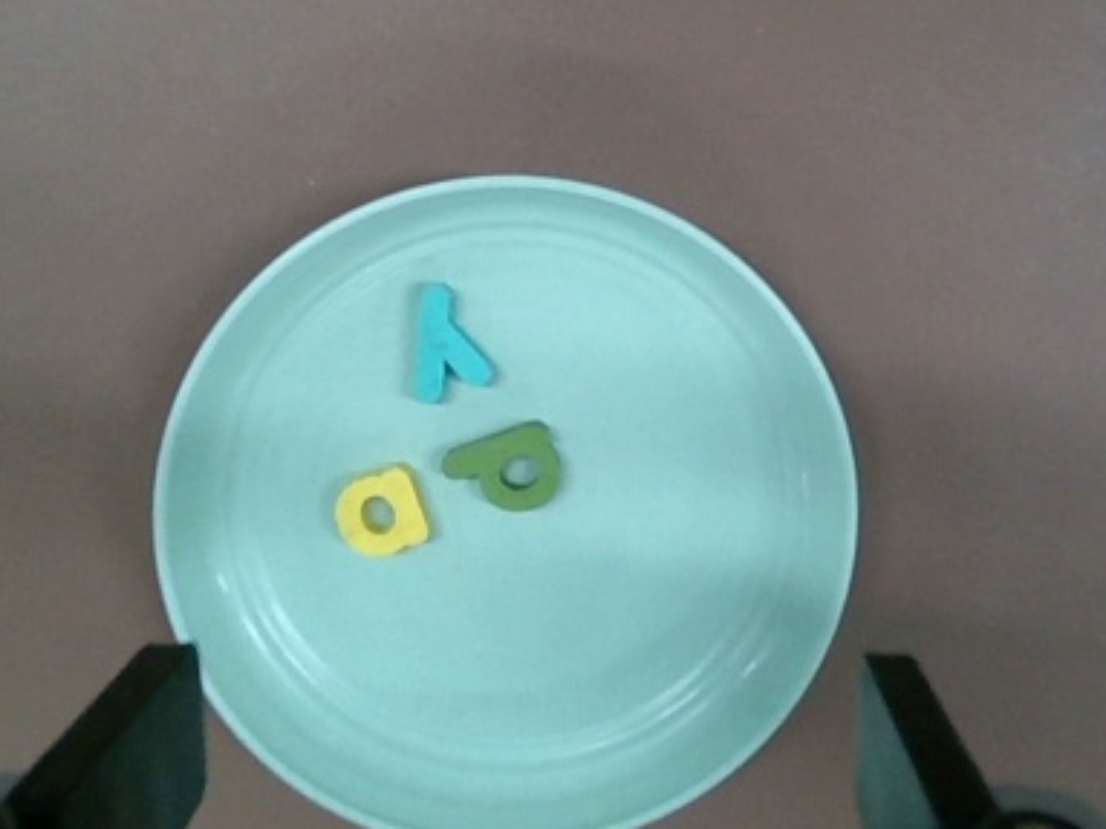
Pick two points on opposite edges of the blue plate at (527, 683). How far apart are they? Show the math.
Real size ≈ 19.8 cm
Opposite edges: (157, 514), (853, 514)
Size in pixels = 853 - 157 = 696 px
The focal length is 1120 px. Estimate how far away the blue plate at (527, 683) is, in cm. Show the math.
Depth = focal length · real size / size in pixels = 1120 · 19.8 / 696 = 31.9 cm
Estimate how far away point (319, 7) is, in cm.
32.5
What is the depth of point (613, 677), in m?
0.34
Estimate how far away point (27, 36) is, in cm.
32.2
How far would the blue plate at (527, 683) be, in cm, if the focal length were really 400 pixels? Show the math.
Depth = focal length · real size / size in pixels = 400 · 19.8 / 696 = 11.4 cm
